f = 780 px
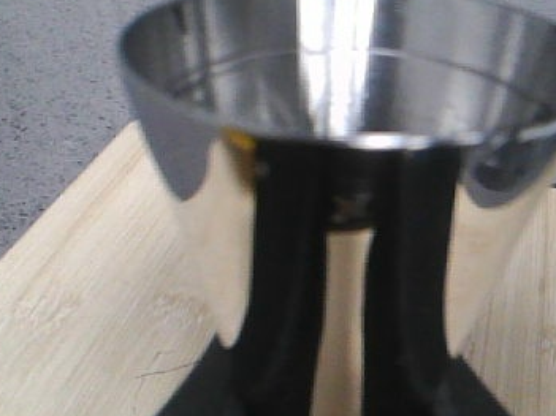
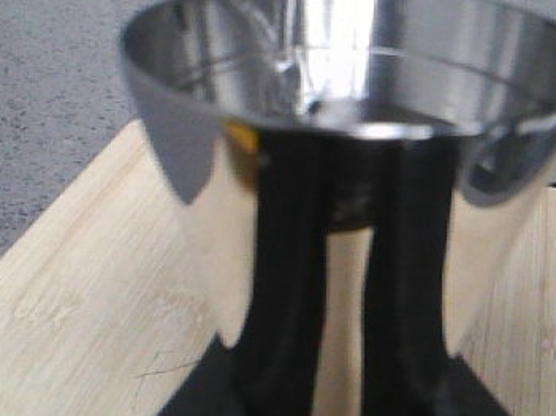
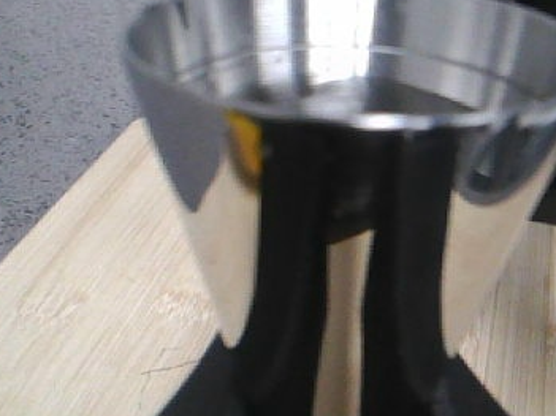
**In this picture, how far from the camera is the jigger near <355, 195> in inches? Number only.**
2.4

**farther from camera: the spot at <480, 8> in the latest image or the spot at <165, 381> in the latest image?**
spot at <165, 381> in the latest image

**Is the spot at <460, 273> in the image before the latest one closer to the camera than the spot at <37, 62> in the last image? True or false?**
true

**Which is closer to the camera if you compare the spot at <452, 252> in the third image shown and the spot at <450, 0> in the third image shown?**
spot at <452, 252> in the third image shown

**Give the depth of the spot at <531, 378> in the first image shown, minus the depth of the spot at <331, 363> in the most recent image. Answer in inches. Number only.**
6.0

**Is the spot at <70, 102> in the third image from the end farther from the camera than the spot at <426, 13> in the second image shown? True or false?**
true

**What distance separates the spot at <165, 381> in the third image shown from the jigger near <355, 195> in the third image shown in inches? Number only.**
7.1

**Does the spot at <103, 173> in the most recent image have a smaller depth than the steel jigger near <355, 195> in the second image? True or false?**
false

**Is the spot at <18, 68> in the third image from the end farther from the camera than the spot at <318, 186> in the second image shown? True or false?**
true

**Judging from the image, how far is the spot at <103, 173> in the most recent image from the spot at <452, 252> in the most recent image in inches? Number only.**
10.1

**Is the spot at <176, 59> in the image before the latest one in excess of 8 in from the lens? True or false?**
false

